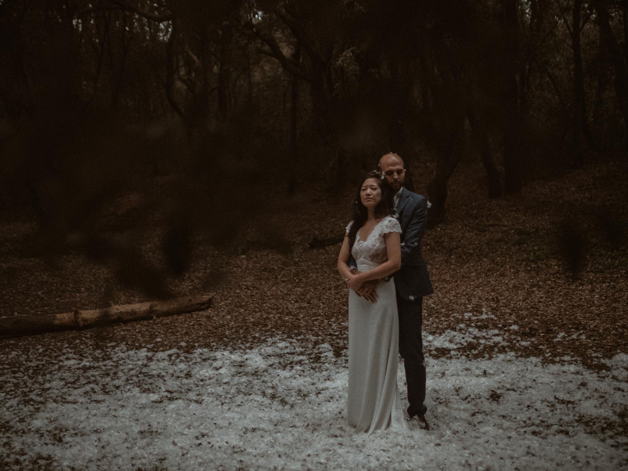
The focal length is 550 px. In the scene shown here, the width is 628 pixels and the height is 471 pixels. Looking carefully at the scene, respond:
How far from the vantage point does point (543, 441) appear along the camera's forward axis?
314cm

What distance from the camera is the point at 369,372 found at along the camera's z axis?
3101 millimetres

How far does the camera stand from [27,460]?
318 centimetres

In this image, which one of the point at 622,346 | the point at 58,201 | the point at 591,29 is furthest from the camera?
the point at 591,29

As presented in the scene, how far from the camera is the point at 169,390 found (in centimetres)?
432

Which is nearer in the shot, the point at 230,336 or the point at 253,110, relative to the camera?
the point at 253,110

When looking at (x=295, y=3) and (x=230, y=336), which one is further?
(x=230, y=336)

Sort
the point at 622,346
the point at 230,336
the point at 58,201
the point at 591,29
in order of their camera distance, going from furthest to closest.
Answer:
the point at 591,29 → the point at 230,336 → the point at 622,346 → the point at 58,201

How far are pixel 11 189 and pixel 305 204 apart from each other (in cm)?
50

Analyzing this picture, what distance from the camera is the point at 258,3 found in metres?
0.98

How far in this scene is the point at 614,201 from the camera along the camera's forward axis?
1.01 metres

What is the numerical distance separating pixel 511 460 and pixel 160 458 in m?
1.91

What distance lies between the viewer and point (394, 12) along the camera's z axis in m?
0.94

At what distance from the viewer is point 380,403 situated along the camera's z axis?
3.14 metres

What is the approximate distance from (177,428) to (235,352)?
1.81 m

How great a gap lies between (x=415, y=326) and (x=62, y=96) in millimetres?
2572

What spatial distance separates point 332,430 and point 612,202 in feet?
8.81

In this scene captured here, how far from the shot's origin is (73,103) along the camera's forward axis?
2.85 ft

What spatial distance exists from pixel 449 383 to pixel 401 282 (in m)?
1.48

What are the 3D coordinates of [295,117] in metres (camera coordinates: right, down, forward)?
(-0.03, -0.22, 1.01)

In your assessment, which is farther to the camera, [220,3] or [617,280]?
[617,280]

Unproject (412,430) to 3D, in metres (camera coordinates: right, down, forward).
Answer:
(0.58, 1.14, 3.24)

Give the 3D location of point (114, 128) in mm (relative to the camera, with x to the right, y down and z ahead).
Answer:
(-324, -173, 889)
